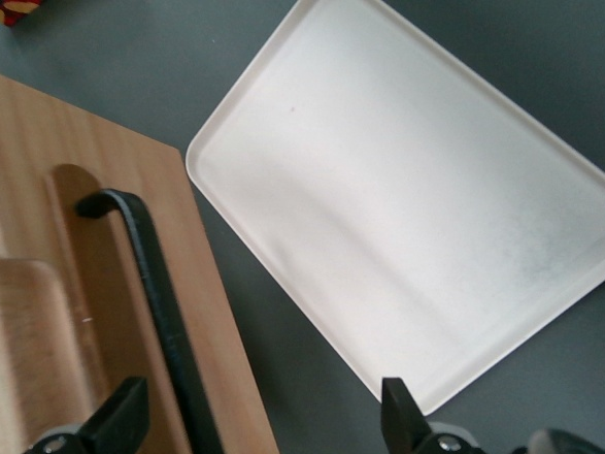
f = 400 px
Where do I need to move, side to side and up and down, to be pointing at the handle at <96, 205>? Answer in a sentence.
That's 3.2 inches to the left and 2.7 inches up.
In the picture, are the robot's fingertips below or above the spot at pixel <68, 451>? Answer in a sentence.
In the picture, the robot's fingertips are above the spot at pixel <68, 451>.
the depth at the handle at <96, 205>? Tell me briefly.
About 7.6 inches from the camera.
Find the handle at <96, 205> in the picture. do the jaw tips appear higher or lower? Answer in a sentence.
The jaw tips are lower in the picture.
